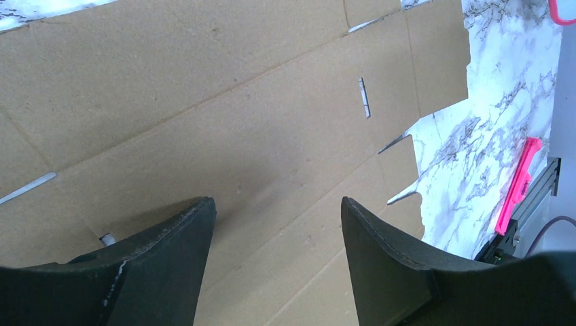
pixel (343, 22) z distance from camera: 7.3 inches.
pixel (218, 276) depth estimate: 6.5 inches.
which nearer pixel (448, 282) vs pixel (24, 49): Pixel (448, 282).
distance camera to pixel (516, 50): 14.5 inches.
